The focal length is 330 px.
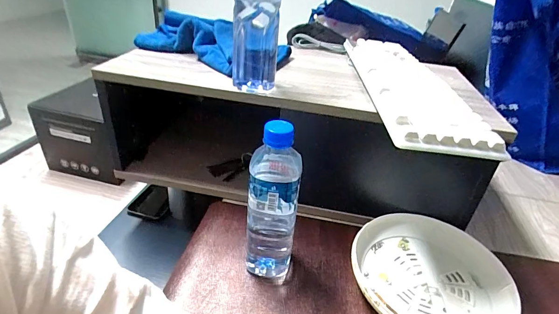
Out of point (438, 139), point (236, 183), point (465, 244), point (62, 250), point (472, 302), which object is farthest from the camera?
point (236, 183)

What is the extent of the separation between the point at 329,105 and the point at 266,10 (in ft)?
0.496

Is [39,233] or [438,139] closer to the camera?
[39,233]

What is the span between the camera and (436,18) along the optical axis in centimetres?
141.2

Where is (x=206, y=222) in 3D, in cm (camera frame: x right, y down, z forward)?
(-11.9, 10.6, 53.3)

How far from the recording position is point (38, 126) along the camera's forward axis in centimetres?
72.0

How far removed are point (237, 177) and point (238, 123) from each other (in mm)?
116

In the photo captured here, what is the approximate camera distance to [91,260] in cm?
22.7

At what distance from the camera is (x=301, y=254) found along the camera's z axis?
0.480 metres

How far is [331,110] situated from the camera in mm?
460

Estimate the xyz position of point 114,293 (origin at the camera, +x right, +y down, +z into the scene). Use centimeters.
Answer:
(-11.4, 9.5, 22.8)

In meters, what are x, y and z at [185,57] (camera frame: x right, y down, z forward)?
(-0.166, -0.176, 0.579)

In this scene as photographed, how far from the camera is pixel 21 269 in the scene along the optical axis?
0.600ft

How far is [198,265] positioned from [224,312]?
0.080m

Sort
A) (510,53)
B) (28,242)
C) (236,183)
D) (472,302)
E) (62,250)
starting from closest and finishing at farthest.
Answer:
(28,242) < (62,250) < (472,302) < (236,183) < (510,53)

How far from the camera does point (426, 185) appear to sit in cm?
51.7

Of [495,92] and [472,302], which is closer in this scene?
[472,302]

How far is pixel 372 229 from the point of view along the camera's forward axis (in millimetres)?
508

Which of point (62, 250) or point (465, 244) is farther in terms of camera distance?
point (465, 244)

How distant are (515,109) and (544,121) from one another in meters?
0.067

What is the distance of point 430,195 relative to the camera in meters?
0.522

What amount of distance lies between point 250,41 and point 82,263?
42.1cm

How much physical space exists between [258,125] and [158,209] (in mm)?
296
